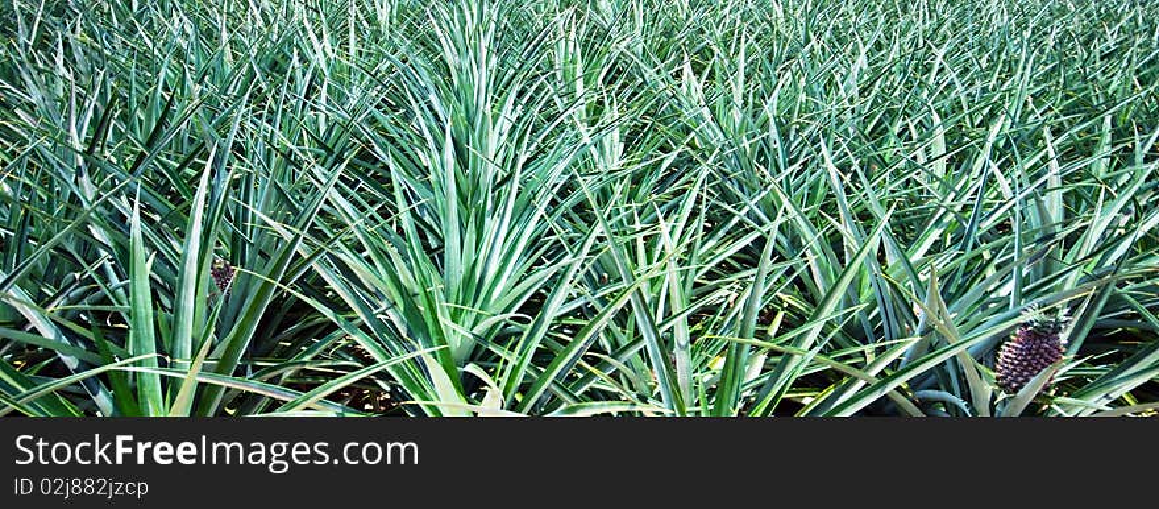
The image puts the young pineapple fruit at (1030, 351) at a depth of 6.8 ft.
